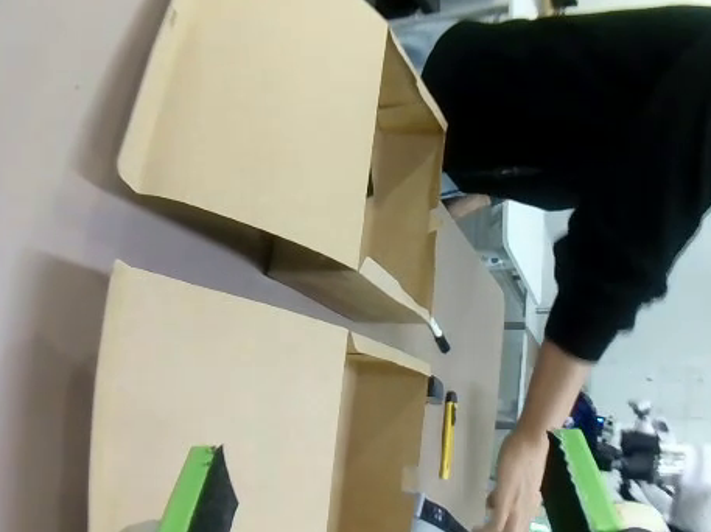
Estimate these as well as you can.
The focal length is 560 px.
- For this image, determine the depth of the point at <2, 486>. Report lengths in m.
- approximately 0.242 meters
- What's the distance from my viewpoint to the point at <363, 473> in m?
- approximately 0.560 meters
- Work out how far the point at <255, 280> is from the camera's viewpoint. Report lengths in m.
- approximately 0.452 meters
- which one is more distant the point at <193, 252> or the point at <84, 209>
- the point at <193, 252>
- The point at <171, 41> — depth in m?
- approximately 0.361 meters
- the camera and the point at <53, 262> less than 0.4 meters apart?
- yes
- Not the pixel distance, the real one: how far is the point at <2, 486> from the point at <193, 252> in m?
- approximately 0.206 meters
